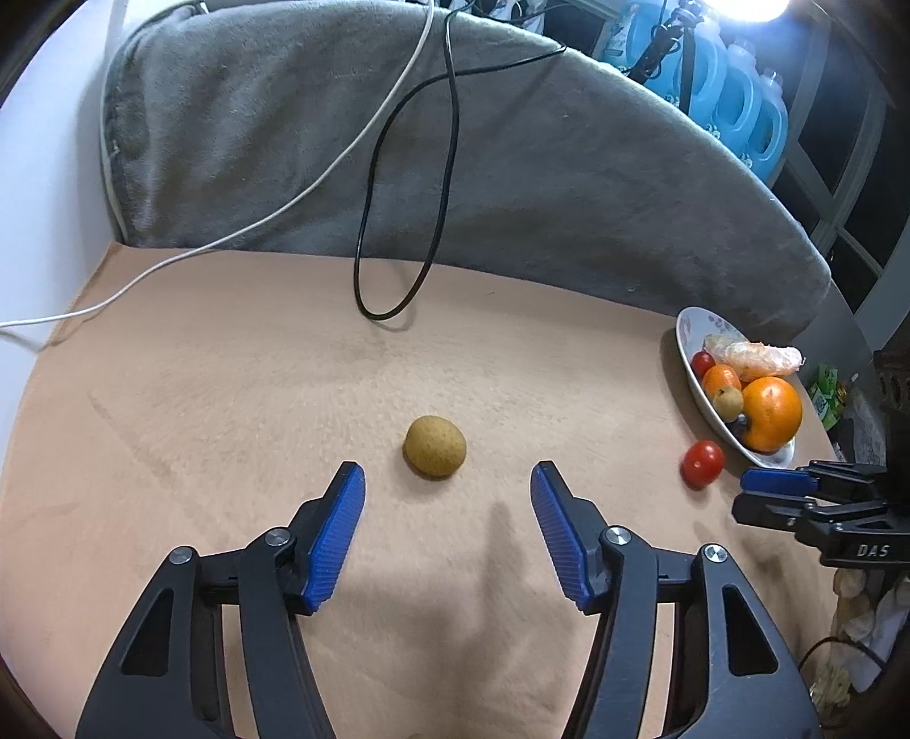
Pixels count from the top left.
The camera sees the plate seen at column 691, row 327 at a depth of 26.8 centimetres.
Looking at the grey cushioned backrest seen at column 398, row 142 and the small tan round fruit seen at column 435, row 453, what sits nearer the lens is the small tan round fruit.
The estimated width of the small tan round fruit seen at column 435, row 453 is 2.7 centimetres.
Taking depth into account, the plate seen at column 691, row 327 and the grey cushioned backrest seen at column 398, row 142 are 29.0 centimetres apart.
